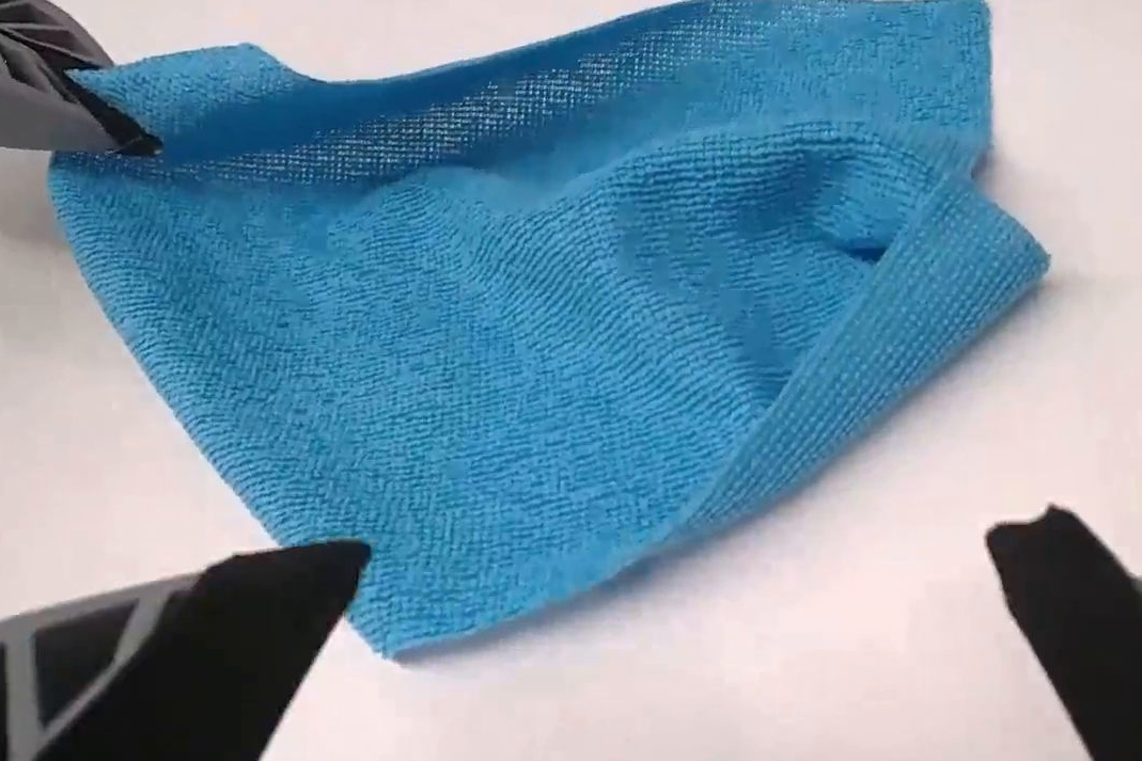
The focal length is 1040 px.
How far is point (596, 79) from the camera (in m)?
0.308
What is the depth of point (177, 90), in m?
0.285
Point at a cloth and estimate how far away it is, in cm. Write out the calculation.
Location: (519, 318)
Edge pixels: (154, 384), (977, 188)
Apparent span = √((977 - 154)² + (384 - 188)²) = 846 px
Real span ≈ 20.7 cm
Distance from the camera = focal length · real span / apparent span = 1040 · 20.7 / 846 = 25.4 cm
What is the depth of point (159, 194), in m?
0.288
